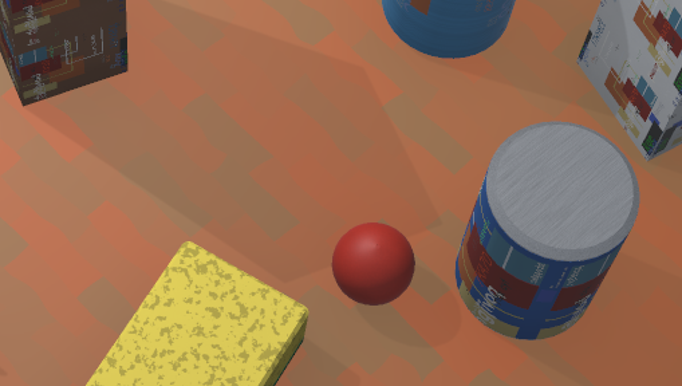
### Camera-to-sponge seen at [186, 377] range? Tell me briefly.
87.9cm from the camera.

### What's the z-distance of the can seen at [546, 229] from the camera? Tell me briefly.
Maybe 85.1cm.

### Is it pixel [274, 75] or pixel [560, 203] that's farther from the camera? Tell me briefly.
Pixel [274, 75], it's more distant.

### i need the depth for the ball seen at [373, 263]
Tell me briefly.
About 91.1cm from the camera.

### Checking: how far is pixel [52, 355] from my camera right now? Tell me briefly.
Maybe 91.8cm.

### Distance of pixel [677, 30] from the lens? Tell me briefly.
Approximately 90.6cm.

